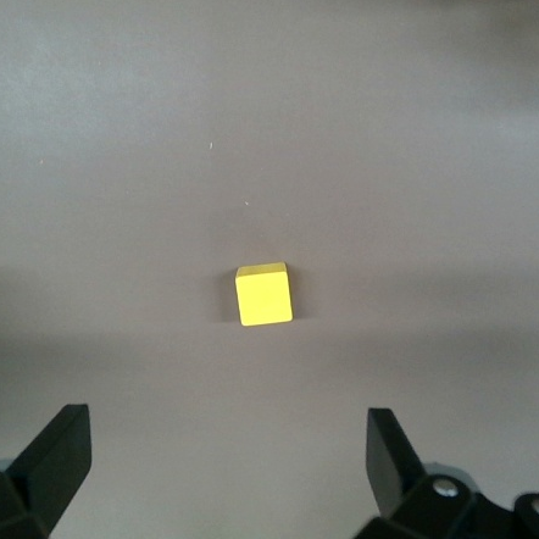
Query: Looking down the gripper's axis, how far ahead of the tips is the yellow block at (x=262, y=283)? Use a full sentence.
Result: Looking down the gripper's axis, the fingertips are behind the yellow block at (x=262, y=283) by 0.278 m.
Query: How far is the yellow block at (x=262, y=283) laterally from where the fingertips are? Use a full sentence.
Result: The left/right gap between the gripper fingers and the yellow block at (x=262, y=283) measures 0.012 m right.
